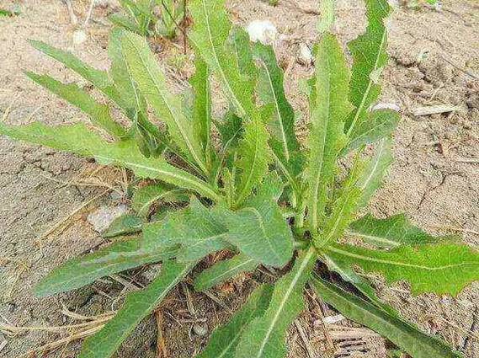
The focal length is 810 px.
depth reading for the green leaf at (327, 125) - 55 cm.
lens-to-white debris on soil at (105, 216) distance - 67 cm.
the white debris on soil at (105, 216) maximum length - 3 cm.
